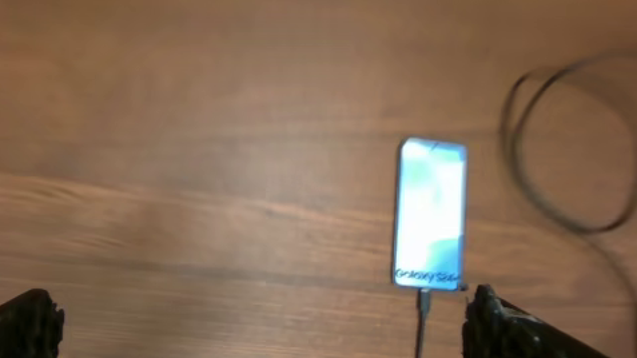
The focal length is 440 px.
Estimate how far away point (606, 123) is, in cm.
53.9
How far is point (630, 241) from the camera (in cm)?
51.5
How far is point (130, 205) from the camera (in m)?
0.438
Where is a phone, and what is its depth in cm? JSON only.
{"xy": [433, 159], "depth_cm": 48.8}
